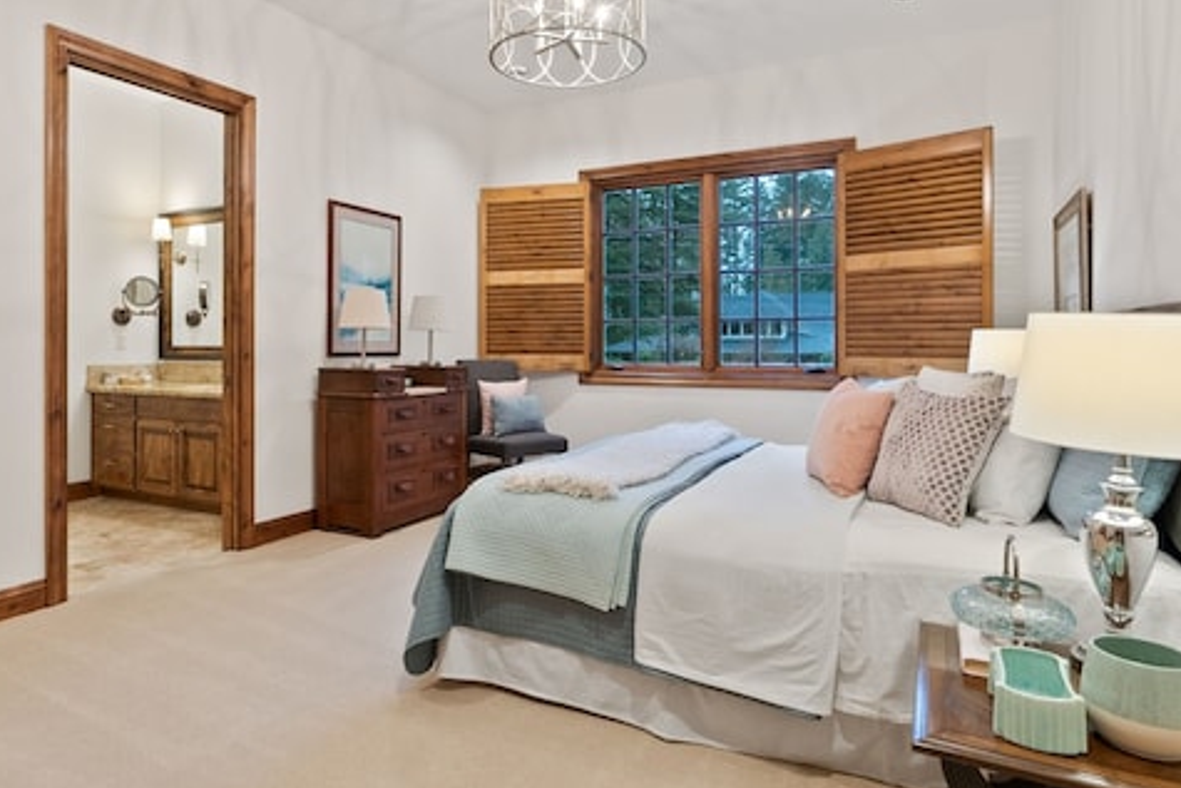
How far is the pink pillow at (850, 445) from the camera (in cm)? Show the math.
Edges: (866, 382), (831, 493)
True span ≈ 38.2 cm
Span in pixels = √((866 − 831)² + (493 − 382)²) = 116 px
Focal length ≈ 740 px
Depth = focal length × true span / span in pixels = 740 × 38.2 / 116 = 243.7 cm
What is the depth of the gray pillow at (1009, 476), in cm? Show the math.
Edges: (1031, 440), (994, 524)
True span ≈ 25.3 cm
Span in pixels = √((1031 − 994)² + (524 − 440)²) = 92 px
Depth = focal length × true span / span in pixels = 740 × 25.3 / 92 = 203.5 cm
